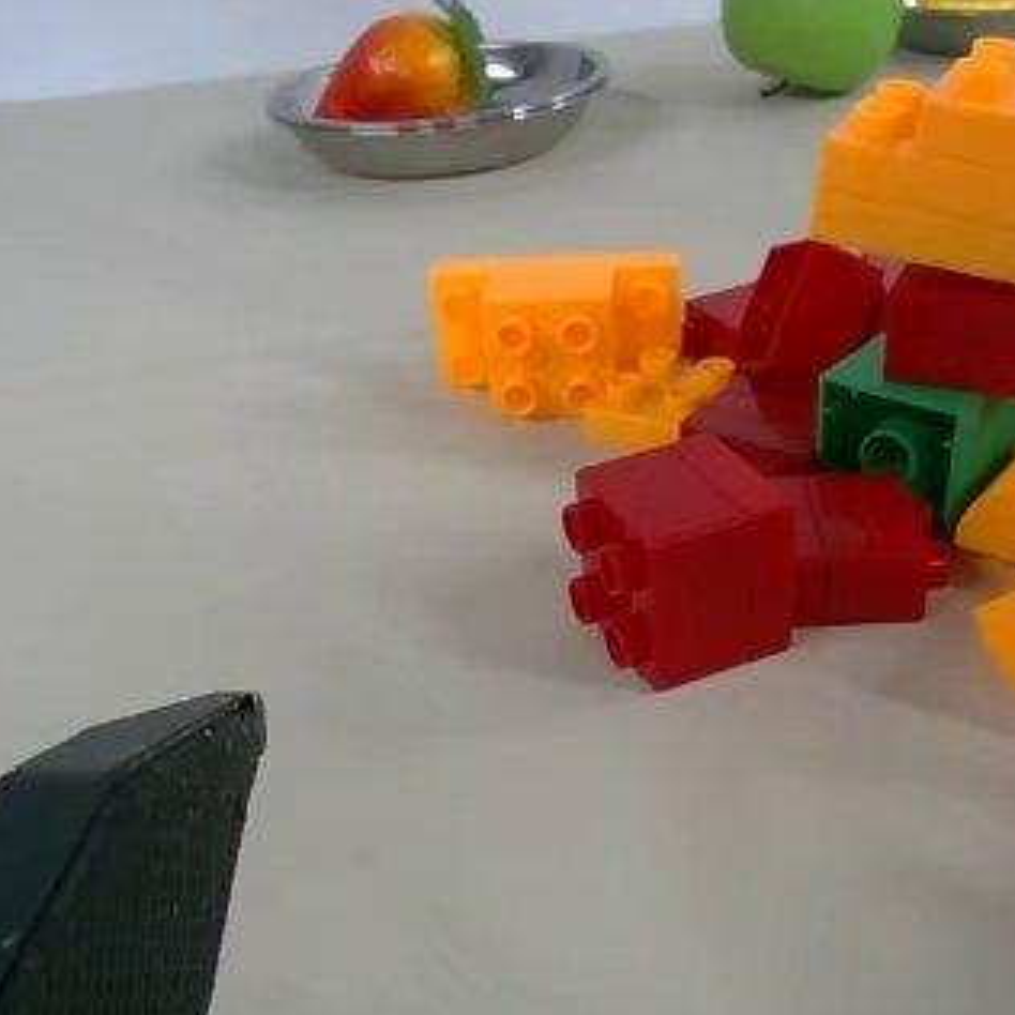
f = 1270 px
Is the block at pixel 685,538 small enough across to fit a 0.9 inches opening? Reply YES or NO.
NO
